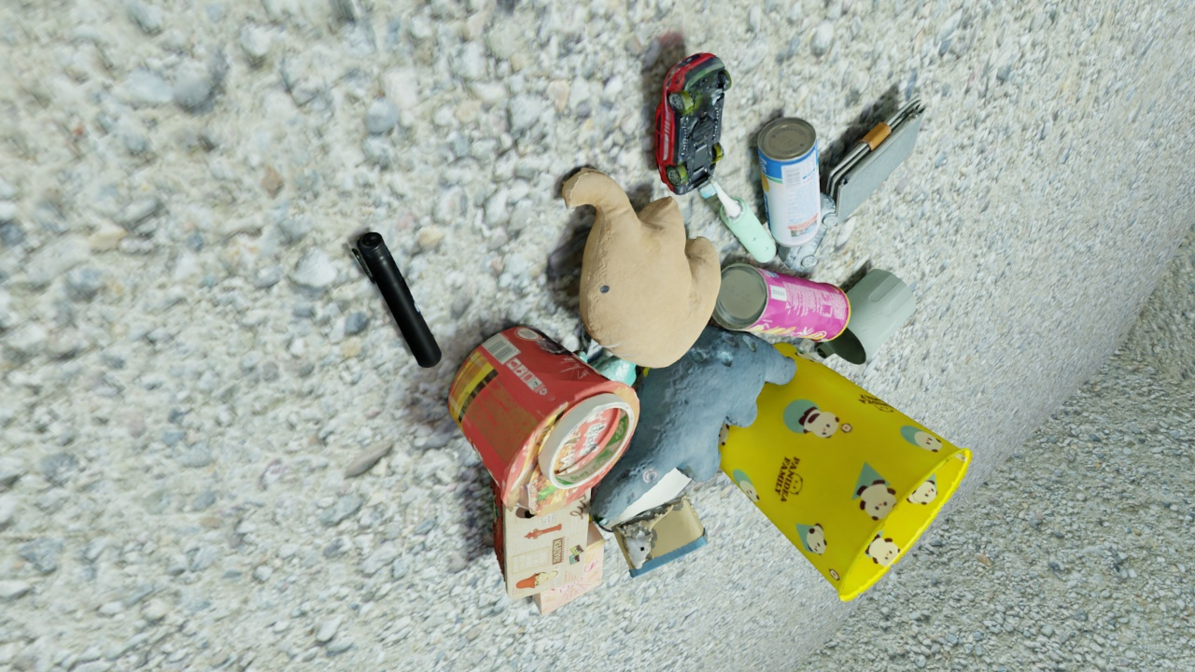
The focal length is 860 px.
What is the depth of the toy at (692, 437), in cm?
89.6
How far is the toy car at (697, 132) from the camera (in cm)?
67.3
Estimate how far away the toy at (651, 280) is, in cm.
72.7
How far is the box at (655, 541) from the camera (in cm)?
92.3
